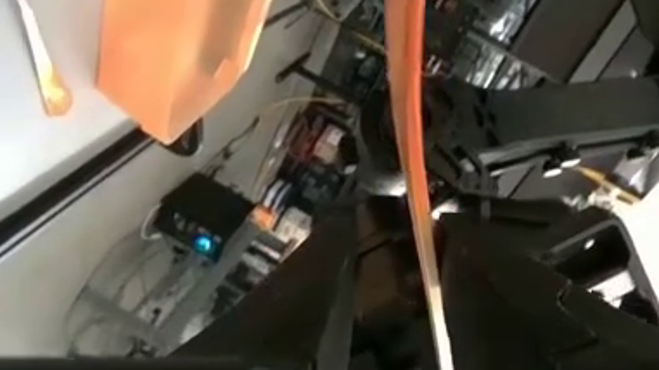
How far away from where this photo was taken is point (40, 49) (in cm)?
34.2

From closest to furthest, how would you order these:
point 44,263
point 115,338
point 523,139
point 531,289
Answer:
point 531,289 < point 523,139 < point 44,263 < point 115,338

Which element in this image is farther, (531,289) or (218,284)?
(218,284)

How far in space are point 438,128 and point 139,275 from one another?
3662mm

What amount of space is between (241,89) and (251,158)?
4.046 ft

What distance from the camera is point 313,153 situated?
5.721 metres

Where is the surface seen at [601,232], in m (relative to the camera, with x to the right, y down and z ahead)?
(0.100, 0.017, 0.203)

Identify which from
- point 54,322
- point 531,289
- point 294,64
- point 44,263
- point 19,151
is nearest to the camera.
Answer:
point 531,289

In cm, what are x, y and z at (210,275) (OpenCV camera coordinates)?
(-69.9, 52.9, 339.9)

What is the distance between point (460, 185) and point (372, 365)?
4.87 inches

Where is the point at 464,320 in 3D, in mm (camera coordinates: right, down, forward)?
(22, 22, 91)

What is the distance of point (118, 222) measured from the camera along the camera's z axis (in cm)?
297.8

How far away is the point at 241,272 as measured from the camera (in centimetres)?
387.8

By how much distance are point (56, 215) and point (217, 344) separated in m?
0.444

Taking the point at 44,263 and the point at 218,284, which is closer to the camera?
the point at 44,263

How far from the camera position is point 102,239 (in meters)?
2.912

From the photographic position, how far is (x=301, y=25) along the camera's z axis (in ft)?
13.745

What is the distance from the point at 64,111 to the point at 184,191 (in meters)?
3.249

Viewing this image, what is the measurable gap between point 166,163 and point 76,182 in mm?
2787

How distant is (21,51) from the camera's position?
1.089 feet

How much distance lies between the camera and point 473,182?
29.0 cm

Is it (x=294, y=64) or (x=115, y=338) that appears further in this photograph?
(x=294, y=64)

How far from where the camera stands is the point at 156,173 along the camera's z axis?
310.8cm
